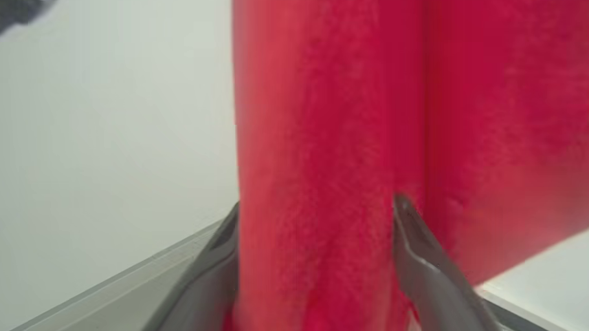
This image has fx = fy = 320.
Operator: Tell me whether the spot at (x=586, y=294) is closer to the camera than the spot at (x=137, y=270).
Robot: yes
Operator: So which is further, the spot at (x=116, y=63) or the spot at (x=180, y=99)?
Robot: spot at (x=180, y=99)
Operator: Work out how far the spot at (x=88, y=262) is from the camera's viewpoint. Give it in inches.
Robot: 26.8
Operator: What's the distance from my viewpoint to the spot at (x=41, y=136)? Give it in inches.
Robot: 22.2
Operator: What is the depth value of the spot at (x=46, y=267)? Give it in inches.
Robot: 24.6
